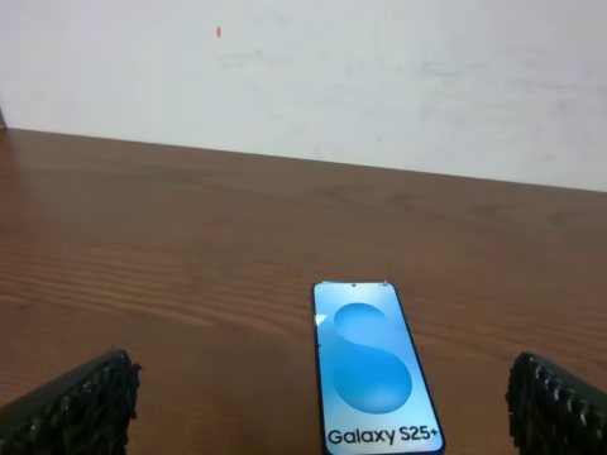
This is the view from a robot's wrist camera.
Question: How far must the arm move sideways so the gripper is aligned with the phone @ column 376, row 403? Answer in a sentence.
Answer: Lining my fingers up with the phone @ column 376, row 403 takes a sideways move of 3.3 centimeters right.

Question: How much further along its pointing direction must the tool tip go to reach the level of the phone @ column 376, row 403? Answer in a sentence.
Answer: The fingertips would draw level with the phone @ column 376, row 403 after a forward move of 12.1 centimeters.

